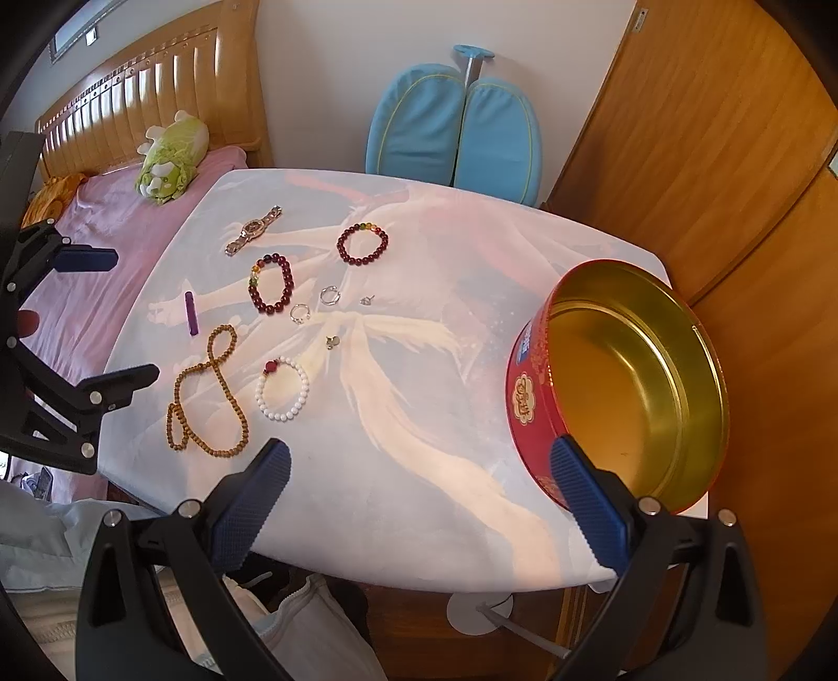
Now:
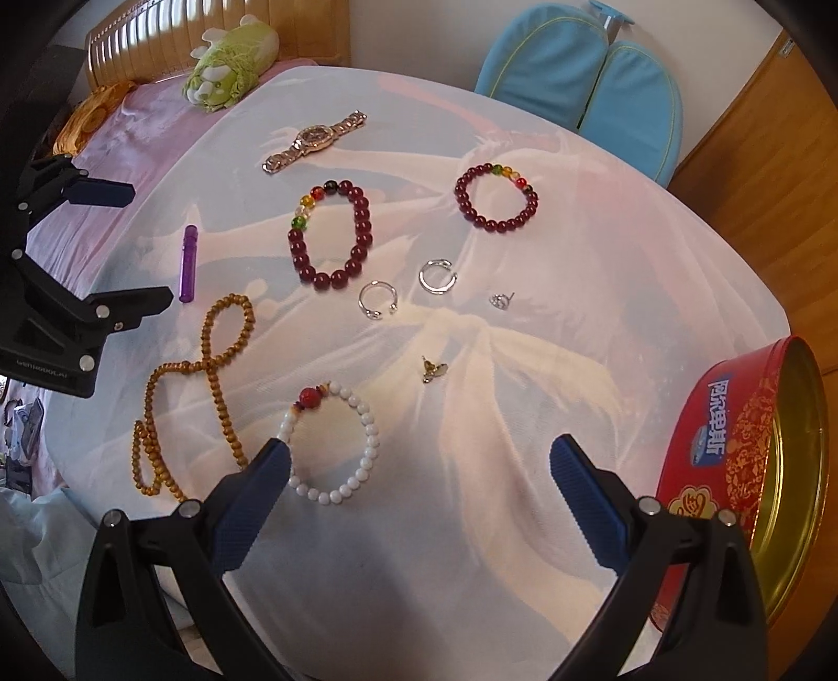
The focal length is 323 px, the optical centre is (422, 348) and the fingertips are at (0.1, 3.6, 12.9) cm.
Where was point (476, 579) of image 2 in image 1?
[379, 457]
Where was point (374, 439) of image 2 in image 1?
[306, 381]
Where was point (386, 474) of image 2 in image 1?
[314, 399]
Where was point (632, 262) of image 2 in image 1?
[462, 257]
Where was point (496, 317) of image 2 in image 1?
[365, 310]
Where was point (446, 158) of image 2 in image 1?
[331, 227]
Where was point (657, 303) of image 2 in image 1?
[485, 277]
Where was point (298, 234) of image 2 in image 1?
[253, 288]
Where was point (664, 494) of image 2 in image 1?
[509, 389]
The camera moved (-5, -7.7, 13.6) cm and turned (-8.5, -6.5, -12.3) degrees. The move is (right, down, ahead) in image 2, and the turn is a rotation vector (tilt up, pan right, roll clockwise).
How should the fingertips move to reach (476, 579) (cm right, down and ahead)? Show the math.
Same point in image 1: (379, 457)
Lens distortion: too large to triangulate
Depth ~ 13.8 cm
Right of the camera ~ 2.8 cm
Down from the camera ~ 12.3 cm
From the fingertips = (right, down, depth) - fingertips = (2.8, 12.3, 13.8) - (0.1, 3.6, 12.9) = (2.7, 8.7, 0.9) cm
Between the fingers? no
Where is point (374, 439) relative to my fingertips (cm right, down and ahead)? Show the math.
Same point in image 1: (306, 381)
Lens distortion: small
Without the rotation = (306, 381) rotated by (8.5, 6.5, 12.3) degrees = (346, 312)
Shift in y = 312 - 439 = -127 px
Pixels from centre = 312 - 348 = -36 px
Depth = (focal length * move down - pixels from centre * move ahead) / shift = (323 * (-7.7) - (-36) * 13.6) / (-127) = (-2487.1 - (-489.6)) / (-127) = -1997.5 / (-127) = 15.7 cm
Right of the camera ~ -2.5 cm
Down from the camera ~ 4.6 cm
From the fingertips = (right, down, depth) - fingertips = (-2.5, 4.6, 15.7) - (0.1, 3.6, 12.9) = (-2.6, 1.0, 2.8) cm
Between the fingers? no
